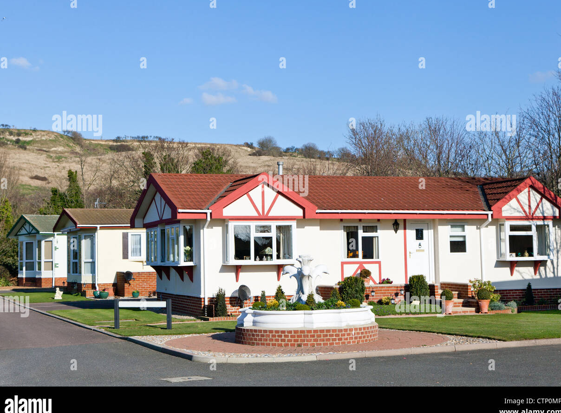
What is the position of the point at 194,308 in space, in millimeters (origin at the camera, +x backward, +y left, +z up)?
(-21344, 2821, -3364)

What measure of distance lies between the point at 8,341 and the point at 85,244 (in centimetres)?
1722

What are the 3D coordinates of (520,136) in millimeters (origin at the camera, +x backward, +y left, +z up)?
(-38622, -14326, 4161)

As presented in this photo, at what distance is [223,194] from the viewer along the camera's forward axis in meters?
22.0

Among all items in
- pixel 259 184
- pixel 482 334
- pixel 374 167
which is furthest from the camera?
pixel 374 167

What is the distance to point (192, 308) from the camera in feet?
70.6

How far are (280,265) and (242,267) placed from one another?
1272 millimetres

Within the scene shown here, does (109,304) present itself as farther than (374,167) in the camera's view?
No

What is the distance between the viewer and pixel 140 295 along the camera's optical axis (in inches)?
1215

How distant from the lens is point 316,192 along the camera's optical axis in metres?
23.9

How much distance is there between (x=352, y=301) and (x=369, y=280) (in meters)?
7.41

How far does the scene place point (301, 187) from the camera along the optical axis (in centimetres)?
2395

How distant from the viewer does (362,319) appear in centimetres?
1452

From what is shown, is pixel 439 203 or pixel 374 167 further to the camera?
pixel 374 167

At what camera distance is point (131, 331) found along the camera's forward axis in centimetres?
1696

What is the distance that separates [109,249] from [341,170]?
2386 cm

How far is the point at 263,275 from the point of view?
21.4 m

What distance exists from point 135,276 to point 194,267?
10.6 m

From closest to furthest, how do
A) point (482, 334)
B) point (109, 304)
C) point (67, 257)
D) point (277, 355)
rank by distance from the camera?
point (277, 355)
point (482, 334)
point (109, 304)
point (67, 257)

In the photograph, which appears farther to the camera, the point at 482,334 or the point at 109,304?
the point at 109,304

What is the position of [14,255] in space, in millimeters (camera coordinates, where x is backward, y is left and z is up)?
(-44364, 18207, -3333)

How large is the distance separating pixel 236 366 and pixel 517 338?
21.0 feet

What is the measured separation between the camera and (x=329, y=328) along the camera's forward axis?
13.9 m
